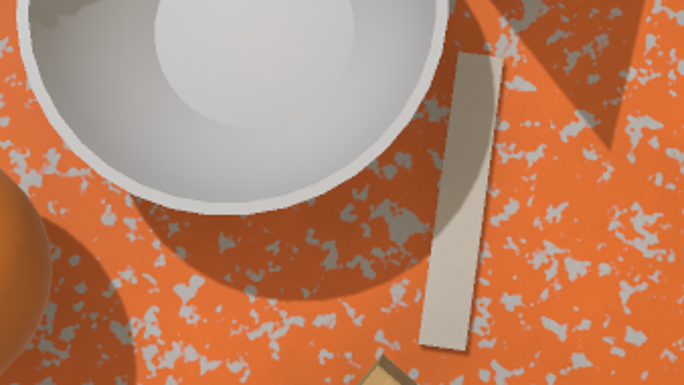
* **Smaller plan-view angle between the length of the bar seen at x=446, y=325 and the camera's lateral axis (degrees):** 81
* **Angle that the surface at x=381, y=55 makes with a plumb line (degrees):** 44
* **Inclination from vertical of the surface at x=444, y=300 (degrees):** 90
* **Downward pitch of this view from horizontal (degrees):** 84
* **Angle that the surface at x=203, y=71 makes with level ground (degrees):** 0
